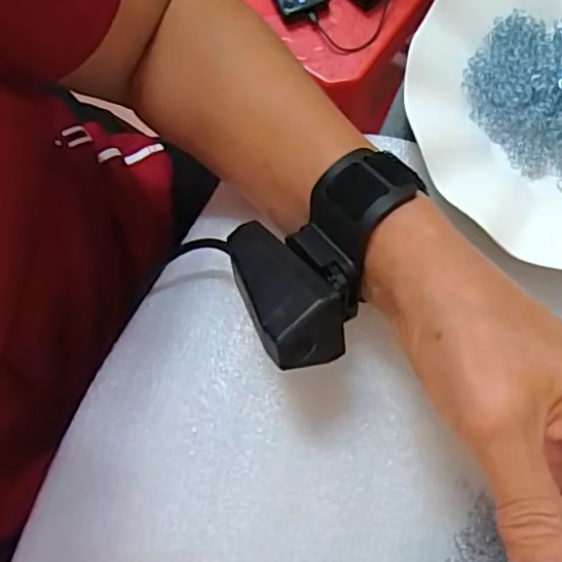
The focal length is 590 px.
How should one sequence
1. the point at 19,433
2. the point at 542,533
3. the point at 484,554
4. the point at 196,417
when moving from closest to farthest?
the point at 542,533
the point at 484,554
the point at 196,417
the point at 19,433

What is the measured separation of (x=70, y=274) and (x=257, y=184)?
0.584ft

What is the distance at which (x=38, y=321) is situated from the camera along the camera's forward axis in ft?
1.278

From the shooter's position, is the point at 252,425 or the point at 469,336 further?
the point at 252,425

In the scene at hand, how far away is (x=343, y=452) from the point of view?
0.918 ft

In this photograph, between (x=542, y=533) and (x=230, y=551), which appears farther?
(x=230, y=551)

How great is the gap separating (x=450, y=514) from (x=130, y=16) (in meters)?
0.286

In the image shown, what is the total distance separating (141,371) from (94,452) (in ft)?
0.137

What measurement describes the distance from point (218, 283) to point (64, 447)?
4.24 inches

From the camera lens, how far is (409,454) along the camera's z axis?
276 mm

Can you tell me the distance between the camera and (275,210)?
0.939 ft

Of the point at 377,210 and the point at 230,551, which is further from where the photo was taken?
the point at 230,551

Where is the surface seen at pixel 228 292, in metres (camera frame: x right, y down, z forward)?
(-0.025, 0.004, 0.319)

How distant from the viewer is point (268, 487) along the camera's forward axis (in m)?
0.283

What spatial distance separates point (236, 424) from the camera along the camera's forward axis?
0.957 feet

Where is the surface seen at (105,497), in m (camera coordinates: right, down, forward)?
(-0.077, 0.096, 0.303)

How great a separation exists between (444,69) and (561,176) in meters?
0.081

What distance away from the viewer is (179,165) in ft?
1.725

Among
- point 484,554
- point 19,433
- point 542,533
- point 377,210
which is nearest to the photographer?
point 542,533

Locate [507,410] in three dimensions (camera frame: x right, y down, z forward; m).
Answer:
(0.072, 0.040, 0.185)

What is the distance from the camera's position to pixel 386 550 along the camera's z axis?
272 mm

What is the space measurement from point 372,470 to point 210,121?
182 millimetres

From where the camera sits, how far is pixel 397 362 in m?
0.278
